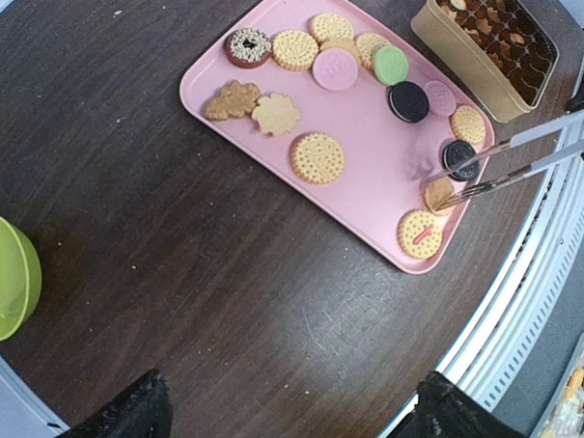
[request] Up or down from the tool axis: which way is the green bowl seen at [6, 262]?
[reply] In the gripper's frame, the vertical direction toward the green bowl seen at [6, 262] is down.
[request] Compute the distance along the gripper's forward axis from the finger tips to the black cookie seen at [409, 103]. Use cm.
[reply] 27.4 cm forward.
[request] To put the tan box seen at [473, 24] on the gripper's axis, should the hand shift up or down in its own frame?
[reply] In the gripper's frame, the vertical direction toward the tan box seen at [473, 24] is up.
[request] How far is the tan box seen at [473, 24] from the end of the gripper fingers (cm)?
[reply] 42.9 cm away.
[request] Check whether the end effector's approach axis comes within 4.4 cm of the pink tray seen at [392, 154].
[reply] nope
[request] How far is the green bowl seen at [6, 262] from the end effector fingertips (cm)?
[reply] Something like 31.8 cm.
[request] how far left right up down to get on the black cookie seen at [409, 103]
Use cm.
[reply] Move 12.2 cm right and 7.5 cm up to align with the black cookie seen at [409, 103].
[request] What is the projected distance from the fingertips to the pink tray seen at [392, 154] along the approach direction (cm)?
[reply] Around 25.1 cm forward.
